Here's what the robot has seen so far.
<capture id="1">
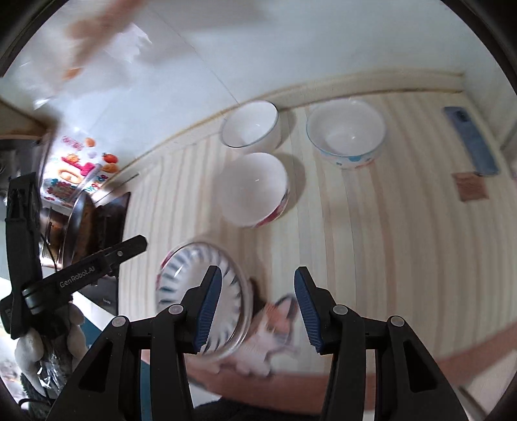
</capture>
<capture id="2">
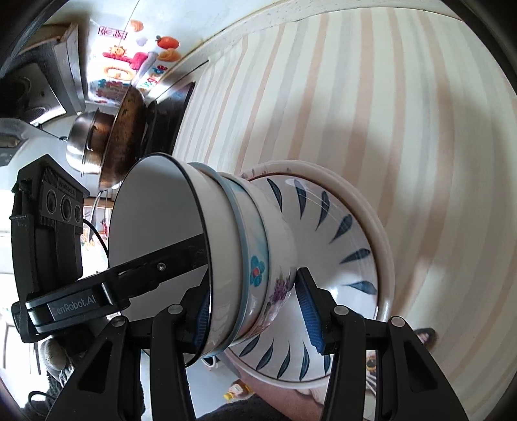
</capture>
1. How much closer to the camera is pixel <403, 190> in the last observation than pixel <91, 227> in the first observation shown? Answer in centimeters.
33.6
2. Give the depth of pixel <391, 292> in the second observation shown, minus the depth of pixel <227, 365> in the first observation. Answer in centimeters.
-17.4
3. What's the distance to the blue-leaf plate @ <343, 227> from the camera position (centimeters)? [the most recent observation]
12.3
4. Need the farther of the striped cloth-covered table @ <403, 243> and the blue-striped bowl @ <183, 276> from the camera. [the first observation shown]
blue-striped bowl
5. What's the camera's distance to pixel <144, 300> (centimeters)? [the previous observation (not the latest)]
38.9
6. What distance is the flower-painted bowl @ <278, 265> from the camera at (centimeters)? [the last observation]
9.8
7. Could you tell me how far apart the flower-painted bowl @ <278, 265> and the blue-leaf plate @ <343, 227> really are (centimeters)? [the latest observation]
5.6
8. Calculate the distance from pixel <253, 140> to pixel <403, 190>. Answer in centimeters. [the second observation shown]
16.3
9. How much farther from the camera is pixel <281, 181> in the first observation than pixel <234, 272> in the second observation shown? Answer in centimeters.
23.0
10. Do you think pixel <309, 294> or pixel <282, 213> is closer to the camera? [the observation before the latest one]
pixel <309, 294>
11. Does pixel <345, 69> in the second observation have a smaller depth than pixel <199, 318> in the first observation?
nope
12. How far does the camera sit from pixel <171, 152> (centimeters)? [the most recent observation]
40.6
